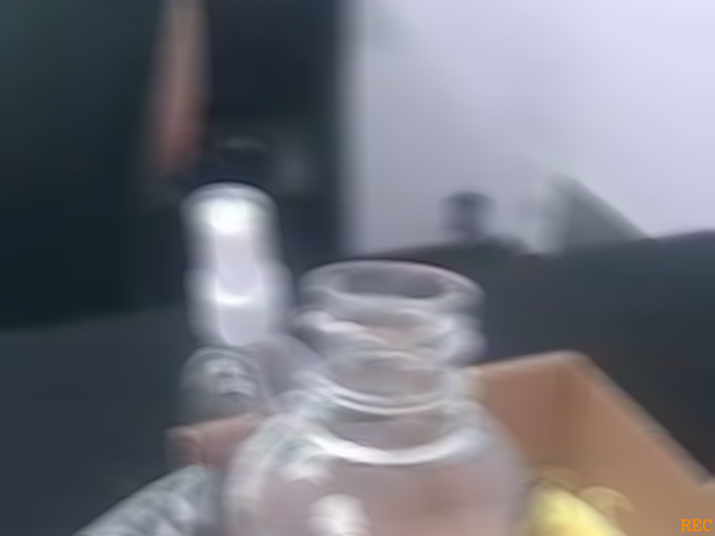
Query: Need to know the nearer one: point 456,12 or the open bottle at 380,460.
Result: the open bottle at 380,460
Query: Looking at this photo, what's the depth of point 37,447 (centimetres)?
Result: 38.3cm
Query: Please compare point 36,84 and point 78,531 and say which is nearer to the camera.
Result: point 78,531
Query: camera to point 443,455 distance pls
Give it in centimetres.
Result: 10.1cm
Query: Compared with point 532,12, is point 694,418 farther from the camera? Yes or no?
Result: no
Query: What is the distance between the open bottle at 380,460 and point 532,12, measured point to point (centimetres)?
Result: 134.2cm
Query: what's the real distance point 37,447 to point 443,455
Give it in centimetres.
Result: 32.5cm
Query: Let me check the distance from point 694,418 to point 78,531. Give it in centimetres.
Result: 27.8cm
